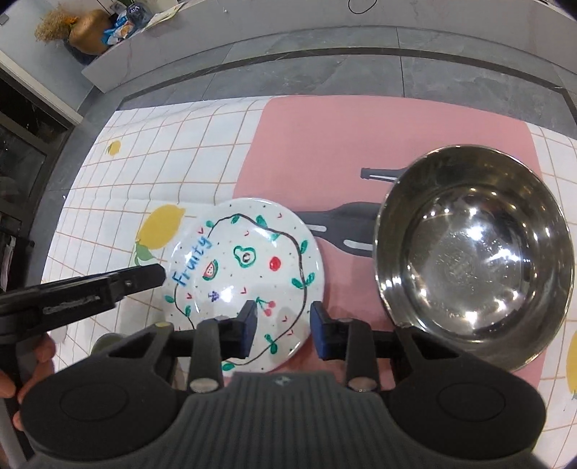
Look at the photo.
Prompt: the depth at the plate? A rough figure will do. If it isn't there, say "null".
Response: 0.21 meters.

Prompt: How far from the spot at pixel [127, 74] is the spot at pixel [337, 256]? A rough figure will do.
Response: 1.90 meters.

